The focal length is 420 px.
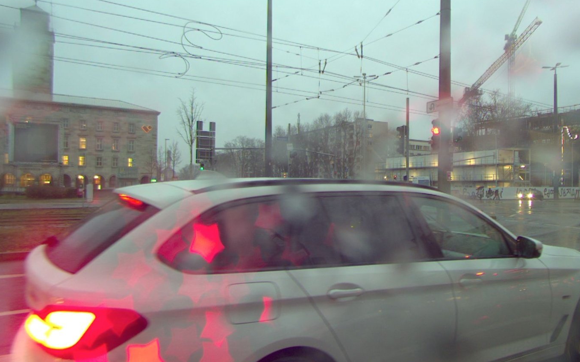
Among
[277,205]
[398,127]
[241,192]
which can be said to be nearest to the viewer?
[241,192]

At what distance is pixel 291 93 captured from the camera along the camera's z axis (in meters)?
23.5

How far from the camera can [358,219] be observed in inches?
106

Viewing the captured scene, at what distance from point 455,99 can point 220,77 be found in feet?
45.6

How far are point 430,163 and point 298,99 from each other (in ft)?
33.5

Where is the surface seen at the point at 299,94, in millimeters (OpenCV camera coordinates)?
(515, -4636, 23528)

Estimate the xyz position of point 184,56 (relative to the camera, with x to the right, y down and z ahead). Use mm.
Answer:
(-540, -616, 2170)

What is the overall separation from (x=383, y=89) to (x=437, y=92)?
1.93 m

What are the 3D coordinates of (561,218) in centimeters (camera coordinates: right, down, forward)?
(234, 31, 356)

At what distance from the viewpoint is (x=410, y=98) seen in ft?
50.1

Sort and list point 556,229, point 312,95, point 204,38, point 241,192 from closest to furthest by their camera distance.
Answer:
point 204,38 < point 241,192 < point 556,229 < point 312,95

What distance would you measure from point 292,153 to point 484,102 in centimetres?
1172

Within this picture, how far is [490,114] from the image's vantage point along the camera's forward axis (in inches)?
567

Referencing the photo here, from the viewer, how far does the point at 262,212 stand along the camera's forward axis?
7.60 ft

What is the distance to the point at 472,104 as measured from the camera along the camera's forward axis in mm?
14286

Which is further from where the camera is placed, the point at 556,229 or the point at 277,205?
the point at 556,229

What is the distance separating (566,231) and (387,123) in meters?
12.3

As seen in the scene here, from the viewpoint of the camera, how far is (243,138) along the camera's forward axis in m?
2.50

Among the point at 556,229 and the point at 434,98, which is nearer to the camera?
the point at 556,229

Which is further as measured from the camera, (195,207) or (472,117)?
(472,117)

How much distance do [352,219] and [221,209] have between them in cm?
86

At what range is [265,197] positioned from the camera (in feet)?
7.71

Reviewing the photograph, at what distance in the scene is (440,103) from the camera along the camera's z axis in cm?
1481
